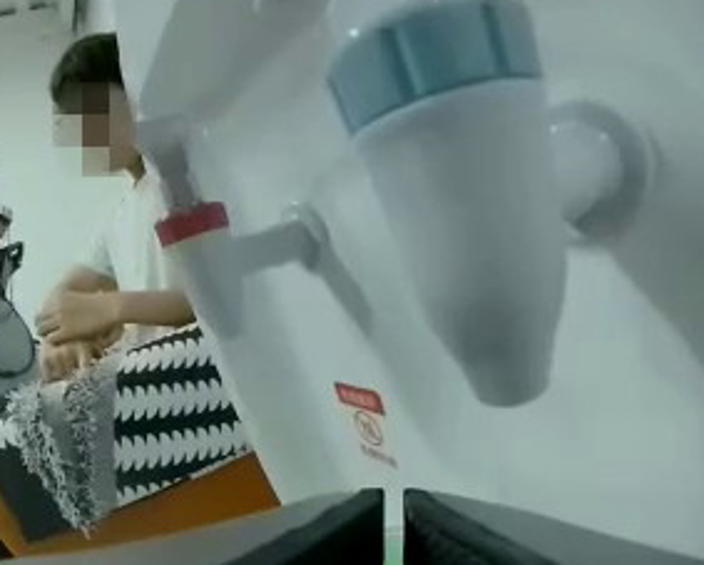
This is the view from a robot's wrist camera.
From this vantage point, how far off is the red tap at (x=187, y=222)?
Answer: About 4.6in
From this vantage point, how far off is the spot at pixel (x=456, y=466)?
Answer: About 5.0in
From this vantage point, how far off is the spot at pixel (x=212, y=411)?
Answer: About 19.6in
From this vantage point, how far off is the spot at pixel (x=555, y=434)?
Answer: About 3.6in
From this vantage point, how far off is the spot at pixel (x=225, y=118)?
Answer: About 6.7in
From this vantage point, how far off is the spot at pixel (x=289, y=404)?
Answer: About 8.0in
